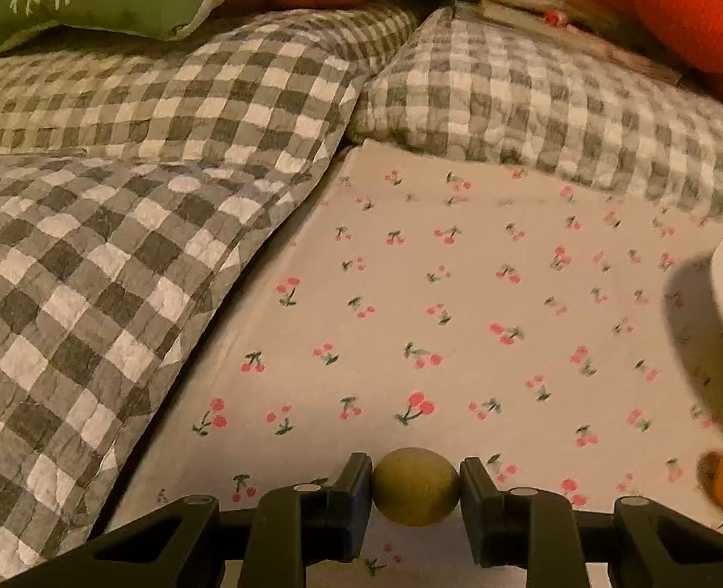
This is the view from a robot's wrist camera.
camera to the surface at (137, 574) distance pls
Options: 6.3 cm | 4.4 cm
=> 6.3 cm
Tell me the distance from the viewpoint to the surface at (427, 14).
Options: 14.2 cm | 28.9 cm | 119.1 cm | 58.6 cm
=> 58.6 cm
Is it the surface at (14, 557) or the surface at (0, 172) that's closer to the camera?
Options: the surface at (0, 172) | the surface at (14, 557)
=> the surface at (14, 557)
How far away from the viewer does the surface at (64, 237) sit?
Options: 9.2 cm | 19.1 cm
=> 19.1 cm
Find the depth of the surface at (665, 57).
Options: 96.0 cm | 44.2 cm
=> 44.2 cm
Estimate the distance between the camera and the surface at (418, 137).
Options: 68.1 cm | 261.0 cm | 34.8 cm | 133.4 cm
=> 34.8 cm
